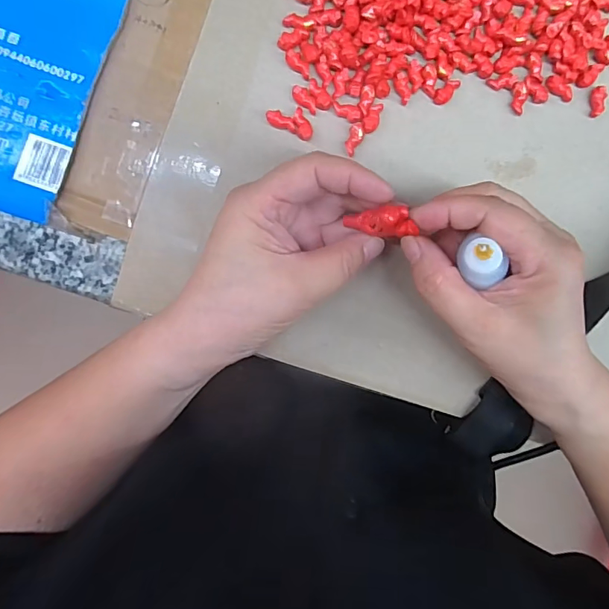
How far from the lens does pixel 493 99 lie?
248 mm

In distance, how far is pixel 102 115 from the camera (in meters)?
0.257

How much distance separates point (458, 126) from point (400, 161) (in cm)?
4.0

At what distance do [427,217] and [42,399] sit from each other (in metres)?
0.215

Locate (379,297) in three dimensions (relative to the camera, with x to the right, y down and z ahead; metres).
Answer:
(0.046, -0.006, 0.269)

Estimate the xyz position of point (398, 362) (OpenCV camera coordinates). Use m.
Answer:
(0.059, 0.033, 0.281)

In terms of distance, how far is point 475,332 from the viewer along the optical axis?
0.680 feet

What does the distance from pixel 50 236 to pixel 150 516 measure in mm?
160

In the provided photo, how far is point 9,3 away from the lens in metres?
0.247

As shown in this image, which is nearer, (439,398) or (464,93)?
(464,93)

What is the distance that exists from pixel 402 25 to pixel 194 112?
0.421 ft

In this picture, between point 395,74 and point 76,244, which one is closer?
point 395,74

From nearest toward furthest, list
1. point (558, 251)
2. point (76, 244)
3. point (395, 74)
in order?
1. point (558, 251)
2. point (395, 74)
3. point (76, 244)

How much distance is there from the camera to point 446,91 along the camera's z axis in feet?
0.800

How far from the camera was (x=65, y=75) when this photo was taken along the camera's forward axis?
0.823 ft

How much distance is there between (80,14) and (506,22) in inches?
9.48

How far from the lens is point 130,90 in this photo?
0.837 feet

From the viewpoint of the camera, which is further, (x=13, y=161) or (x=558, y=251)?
(x=13, y=161)

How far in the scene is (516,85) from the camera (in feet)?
0.790

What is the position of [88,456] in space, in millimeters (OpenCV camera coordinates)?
(-104, 72, 254)

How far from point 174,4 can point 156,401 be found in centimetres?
21.6

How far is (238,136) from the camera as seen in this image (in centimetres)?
25.4

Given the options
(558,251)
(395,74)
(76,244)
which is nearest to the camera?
(558,251)
